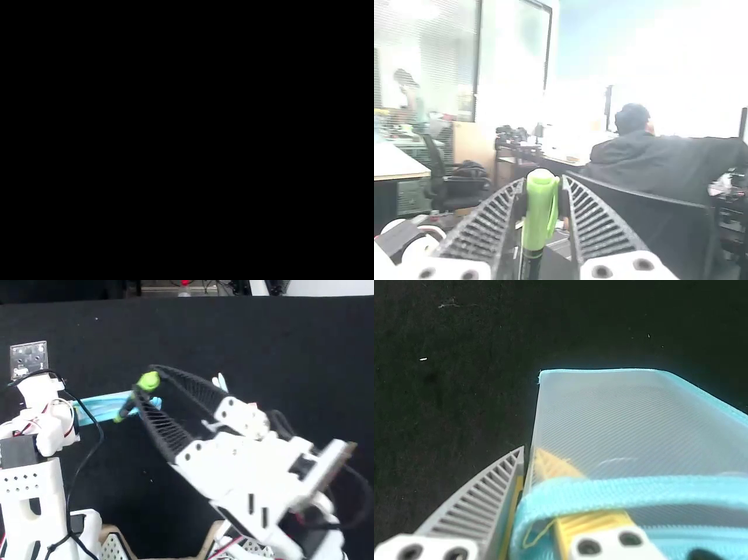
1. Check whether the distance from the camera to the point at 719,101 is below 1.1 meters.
No
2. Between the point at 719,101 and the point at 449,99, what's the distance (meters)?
A string stretched from the point at 719,101 to the point at 449,99 would measure 2.38 meters.
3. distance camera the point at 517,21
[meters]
Looking through the camera, the point at 517,21 is about 2.94 meters away.
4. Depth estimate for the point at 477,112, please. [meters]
In this image, the depth of the point at 477,112 is roughly 2.78 meters.
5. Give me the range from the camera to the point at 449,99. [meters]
The range from the camera to the point at 449,99 is 2.61 meters.
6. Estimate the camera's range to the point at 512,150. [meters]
The point at 512,150 is at a depth of 2.40 meters.
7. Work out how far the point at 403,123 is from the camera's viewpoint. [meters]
The camera depth at the point at 403,123 is 2.38 meters.
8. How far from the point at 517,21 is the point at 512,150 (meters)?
Between the point at 512,150 and the point at 517,21, the distance is 1.50 meters.
